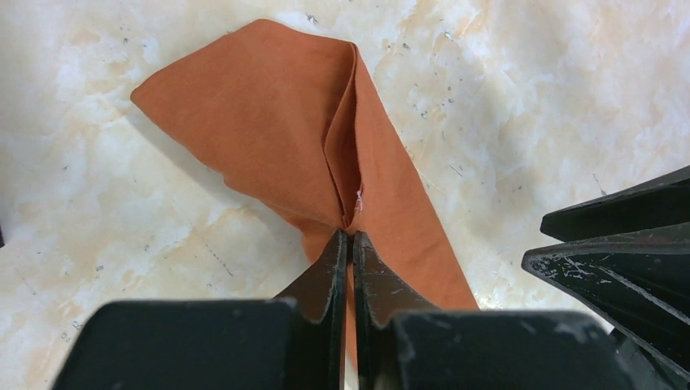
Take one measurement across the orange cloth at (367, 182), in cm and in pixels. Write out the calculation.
Actual size ~ 17.9 cm
Endpoints: (210, 45), (457, 261)
Size in pixels = sqrt((457 - 210)**2 + (261 - 45)**2) = 328 px
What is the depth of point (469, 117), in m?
0.22
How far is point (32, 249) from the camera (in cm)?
15.9
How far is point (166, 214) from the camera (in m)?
0.17
